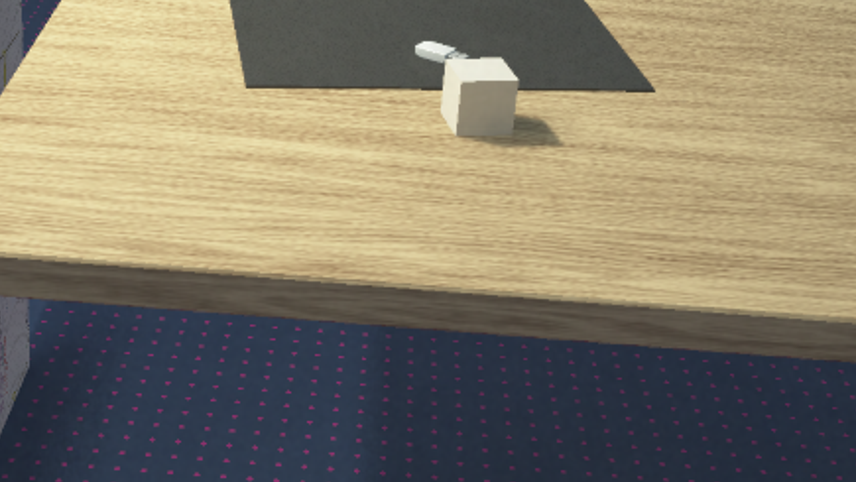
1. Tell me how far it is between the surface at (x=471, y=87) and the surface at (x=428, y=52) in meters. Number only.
0.13
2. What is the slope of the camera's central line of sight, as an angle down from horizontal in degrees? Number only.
28
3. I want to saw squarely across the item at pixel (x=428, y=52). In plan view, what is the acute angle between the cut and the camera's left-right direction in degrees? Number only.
63
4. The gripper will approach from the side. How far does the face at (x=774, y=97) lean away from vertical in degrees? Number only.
90
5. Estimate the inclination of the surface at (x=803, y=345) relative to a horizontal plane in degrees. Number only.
90
